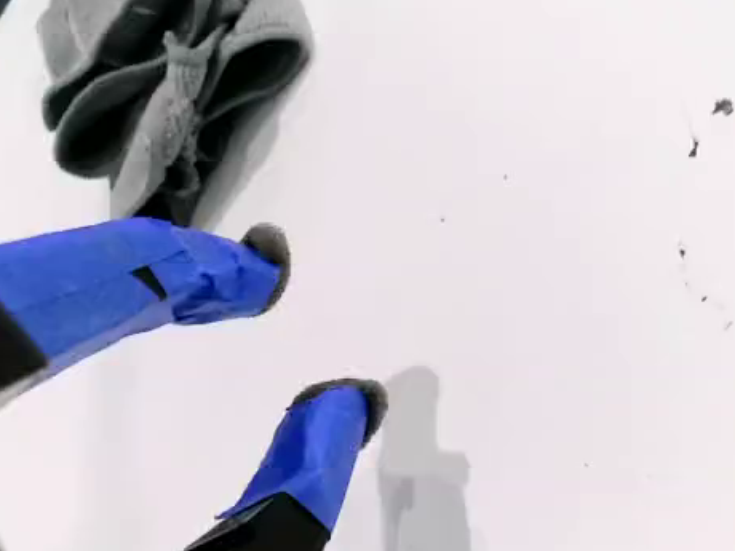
what is distance of pixel (x=146, y=173) to the camera
Answer:
225mm
Tell me the distance between the camera and pixel (x=536, y=79).
Answer:
158mm
Along the viewing direction, how far away is pixel (x=34, y=545)?
Answer:
253mm
Is pixel (x=259, y=210) more remote from the camera than pixel (x=596, y=214)?
Answer:
yes
